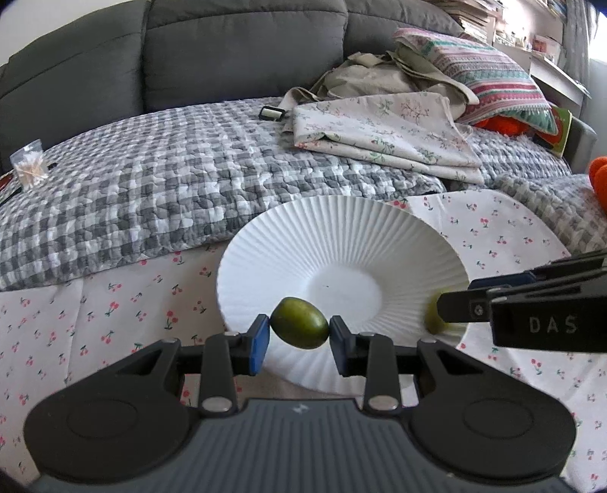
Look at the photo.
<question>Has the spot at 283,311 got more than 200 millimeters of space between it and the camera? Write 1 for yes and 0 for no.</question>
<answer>0</answer>
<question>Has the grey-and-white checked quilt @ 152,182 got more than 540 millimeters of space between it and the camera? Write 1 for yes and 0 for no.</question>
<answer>0</answer>
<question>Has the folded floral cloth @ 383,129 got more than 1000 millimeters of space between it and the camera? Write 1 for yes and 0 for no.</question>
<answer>0</answer>
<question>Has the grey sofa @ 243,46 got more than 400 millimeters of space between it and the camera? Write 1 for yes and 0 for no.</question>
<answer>1</answer>
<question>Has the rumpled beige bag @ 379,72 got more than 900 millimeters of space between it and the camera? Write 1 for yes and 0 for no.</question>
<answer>0</answer>
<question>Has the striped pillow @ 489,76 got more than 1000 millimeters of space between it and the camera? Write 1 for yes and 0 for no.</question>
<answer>0</answer>
